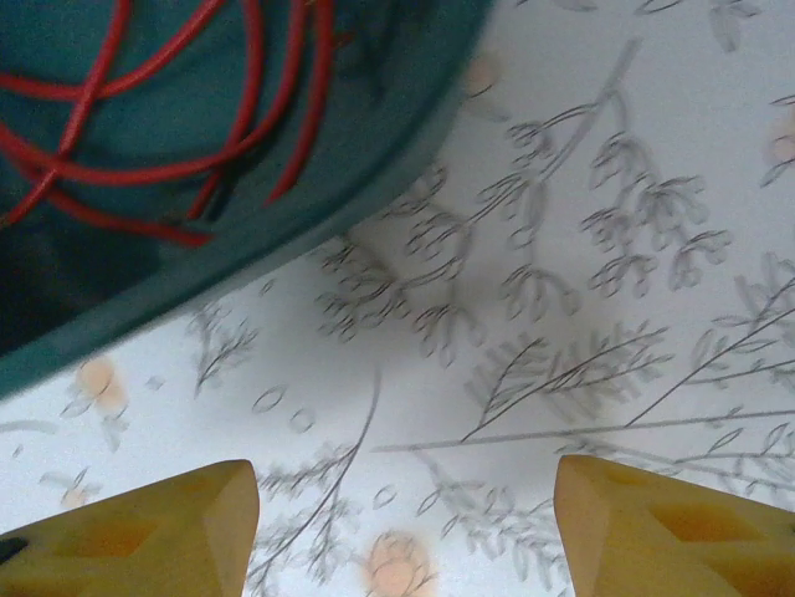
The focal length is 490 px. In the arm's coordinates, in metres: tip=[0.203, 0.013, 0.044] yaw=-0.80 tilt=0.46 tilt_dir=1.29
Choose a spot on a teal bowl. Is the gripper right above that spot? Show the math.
Teal bowl: pixel (81, 286)
Spot straight below the gripper: (437, 430)
Error right in the picture ~ -0.103 m
Error up in the picture ~ 0.039 m
Picture right, in the arm's axes = (cos(yaw), sin(yaw)) = (cos(-0.80), sin(-0.80)) = (0.697, -0.717)
Picture up, in the arm's axes = (-sin(yaw), cos(yaw)) = (0.717, 0.697)
Move = error right * picture right + error up * picture up = -0.103 * (0.697, -0.717) + 0.039 * (0.717, 0.697) = (-0.044, 0.101) m
Target = tip + move = (0.203, 0.013) + (-0.044, 0.101) = (0.159, 0.114) m
Distance to move = sqrt((-0.044)**2 + 0.101**2) = 0.110 m
Lined up (within 0.02 m)? 0.110 >= 0.02, so no
